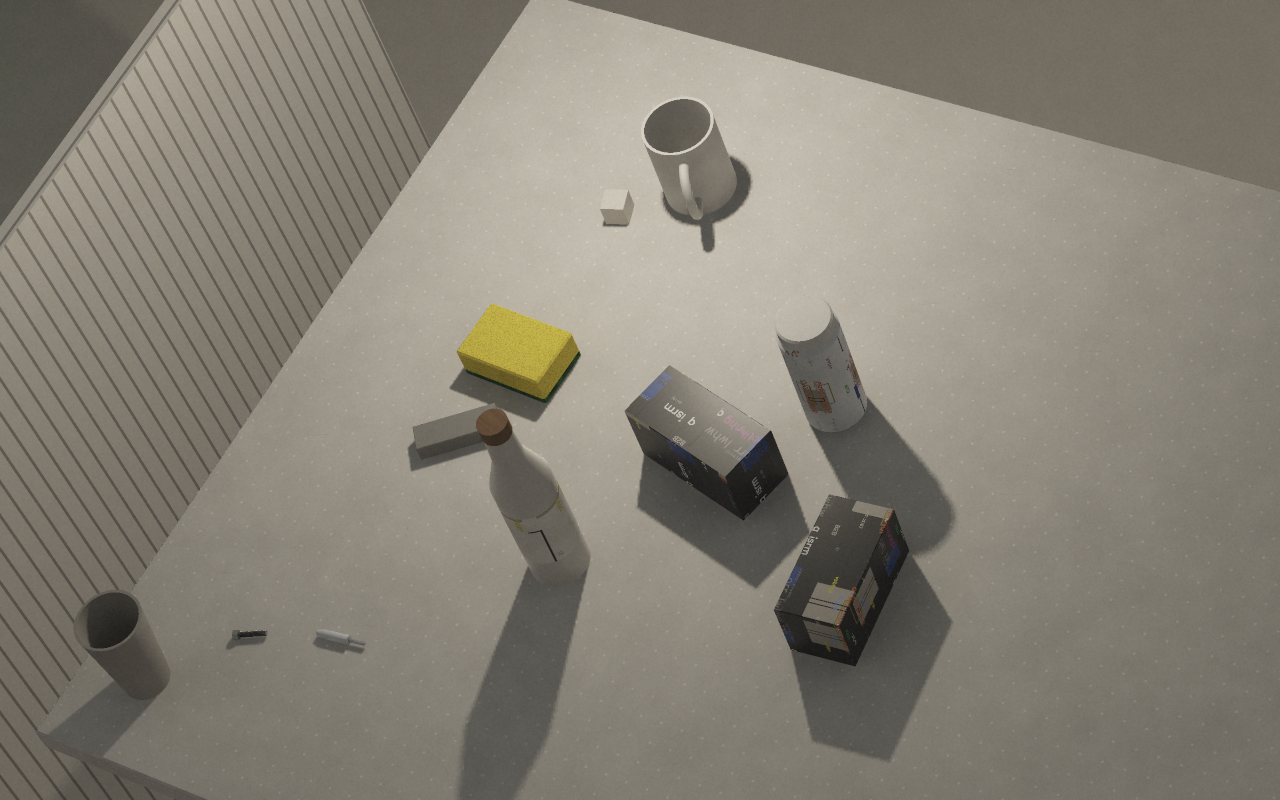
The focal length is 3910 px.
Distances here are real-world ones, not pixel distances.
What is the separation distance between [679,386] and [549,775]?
39.9cm

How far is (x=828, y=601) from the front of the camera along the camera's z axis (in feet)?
11.61

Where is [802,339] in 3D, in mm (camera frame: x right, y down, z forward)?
(150, -56, 3621)

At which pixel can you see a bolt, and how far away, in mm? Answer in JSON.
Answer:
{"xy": [239, 634], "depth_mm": 3770}

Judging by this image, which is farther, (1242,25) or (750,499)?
(1242,25)

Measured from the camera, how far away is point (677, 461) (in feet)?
12.20

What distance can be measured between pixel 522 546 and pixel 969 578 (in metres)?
0.42

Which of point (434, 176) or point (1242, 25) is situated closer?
point (434, 176)

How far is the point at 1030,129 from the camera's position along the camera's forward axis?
12.764 ft

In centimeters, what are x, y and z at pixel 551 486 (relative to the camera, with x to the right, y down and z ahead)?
(-8.2, 8.0, 361.8)

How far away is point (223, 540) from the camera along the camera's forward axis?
385.1 cm

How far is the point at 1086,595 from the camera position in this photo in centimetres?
355.6

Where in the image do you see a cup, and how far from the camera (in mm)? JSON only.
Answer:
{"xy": [123, 643], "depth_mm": 3673}

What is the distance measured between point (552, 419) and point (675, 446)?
0.625 feet

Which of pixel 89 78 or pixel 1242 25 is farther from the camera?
pixel 89 78

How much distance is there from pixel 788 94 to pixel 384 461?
1.862 ft

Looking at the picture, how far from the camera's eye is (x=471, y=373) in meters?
3.89

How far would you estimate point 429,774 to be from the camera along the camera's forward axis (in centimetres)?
362.8

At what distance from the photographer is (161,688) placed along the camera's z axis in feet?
12.34
